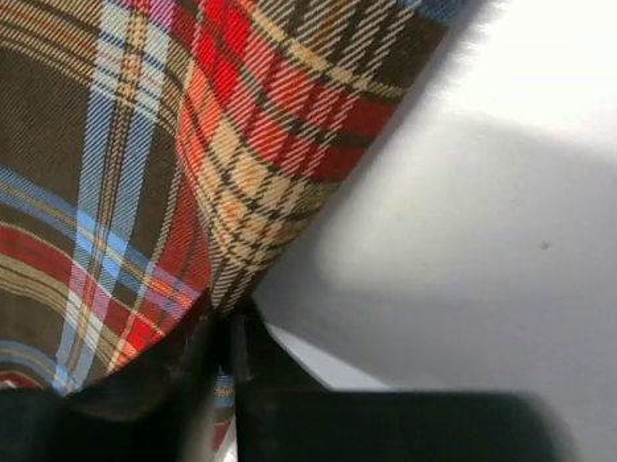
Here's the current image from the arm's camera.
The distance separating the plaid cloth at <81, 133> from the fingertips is 6.3 cm.
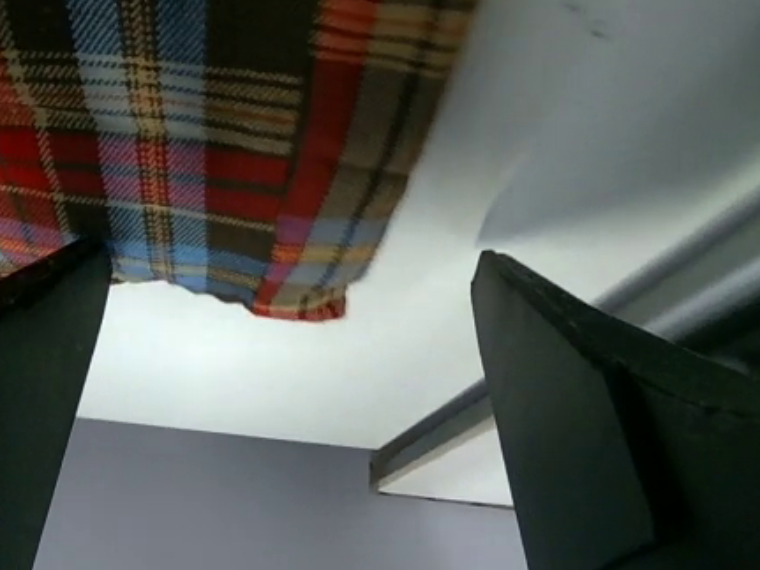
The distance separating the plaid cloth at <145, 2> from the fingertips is 6.8 cm.
